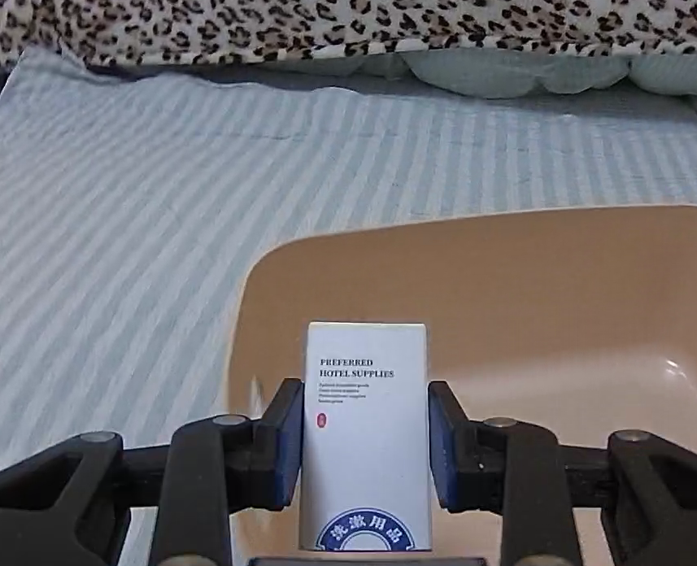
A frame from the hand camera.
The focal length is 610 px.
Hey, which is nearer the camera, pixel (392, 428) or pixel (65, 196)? pixel (392, 428)
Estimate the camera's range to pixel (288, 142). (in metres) 0.636 metres
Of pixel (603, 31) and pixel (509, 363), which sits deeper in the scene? pixel (603, 31)
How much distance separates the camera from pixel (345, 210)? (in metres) 0.531 metres
